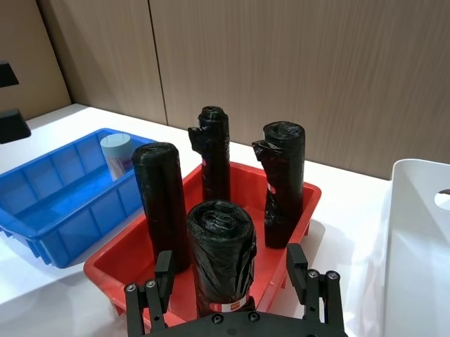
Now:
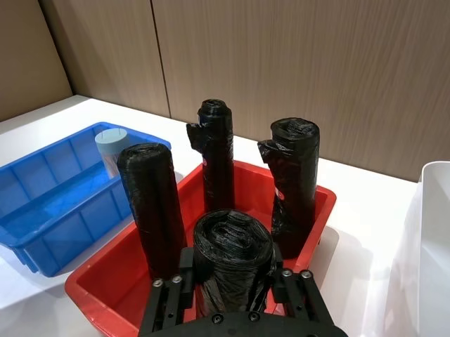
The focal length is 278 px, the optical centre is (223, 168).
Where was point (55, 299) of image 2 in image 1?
[68, 287]
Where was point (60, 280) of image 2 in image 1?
[72, 270]
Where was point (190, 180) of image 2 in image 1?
[190, 178]
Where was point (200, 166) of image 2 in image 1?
[200, 166]
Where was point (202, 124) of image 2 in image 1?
[202, 128]
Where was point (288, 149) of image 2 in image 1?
[278, 148]
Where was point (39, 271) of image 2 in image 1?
[51, 262]
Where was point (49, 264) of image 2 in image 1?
[62, 256]
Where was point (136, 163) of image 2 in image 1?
[148, 159]
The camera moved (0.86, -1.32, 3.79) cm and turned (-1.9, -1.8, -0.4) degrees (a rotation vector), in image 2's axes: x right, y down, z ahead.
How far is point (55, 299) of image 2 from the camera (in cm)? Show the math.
In image 1: (68, 287)
Lens distortion: small
Corrected for the turn = (68, 287) rotated by (1.9, 1.8, 0.4) degrees = (80, 273)
Parallax in y = 273 − 299 = -26 px
Pixels from centre = 273 − 168 = 105 px
Depth = (focal length × move down − pixels from centre × move ahead) ÷ parallax = (278 × (-1.32) − 105 × 3.79) ÷ (-26) = (-366.96 − 397.95) ÷ (-26) = -764.91 ÷ (-26) = 29.4 cm
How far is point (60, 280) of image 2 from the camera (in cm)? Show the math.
In image 1: (72, 270)
Lens distortion: small
Corrected for the turn = (72, 270) rotated by (1.9, 1.8, 0.4) degrees = (84, 257)
Parallax in x = 84 − 60 = 24 px
Pixels from centre = 84 − 223 = -139 px
Depth = (focal length × move right − pixels from centre × move ahead) ÷ parallax = (278 × 0.86 − (-139) × 3.79) ÷ 24 = (239.08 − (-526.81)) ÷ 24 = 765.89 ÷ 24 = 31.9 cm
